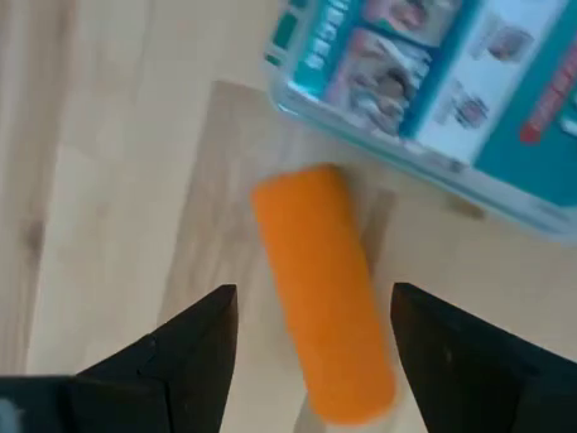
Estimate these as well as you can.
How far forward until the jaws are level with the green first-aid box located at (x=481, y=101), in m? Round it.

0.03 m

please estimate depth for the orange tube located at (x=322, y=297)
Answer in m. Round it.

0.16 m

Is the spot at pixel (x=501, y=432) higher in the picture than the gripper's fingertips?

no

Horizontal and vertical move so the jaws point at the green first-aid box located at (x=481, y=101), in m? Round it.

0.05 m to the right, 0.05 m up

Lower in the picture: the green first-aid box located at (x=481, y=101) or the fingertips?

the fingertips

